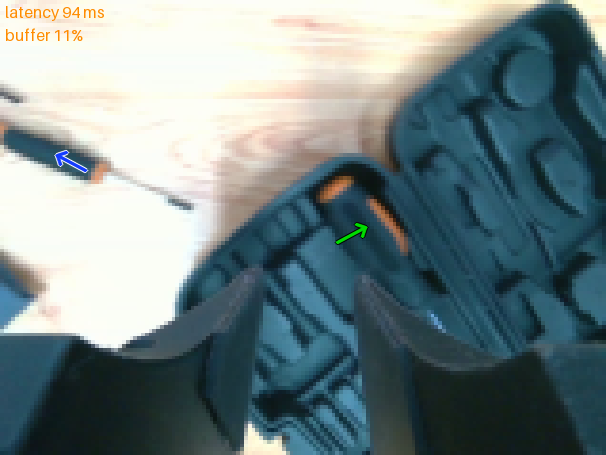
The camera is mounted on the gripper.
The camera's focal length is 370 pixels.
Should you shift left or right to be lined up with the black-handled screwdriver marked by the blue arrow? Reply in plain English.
left
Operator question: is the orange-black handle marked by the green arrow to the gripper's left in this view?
No
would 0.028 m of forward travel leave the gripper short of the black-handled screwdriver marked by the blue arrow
Yes
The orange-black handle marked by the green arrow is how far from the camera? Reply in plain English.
The camera is 0.204 m from the orange-black handle marked by the green arrow.
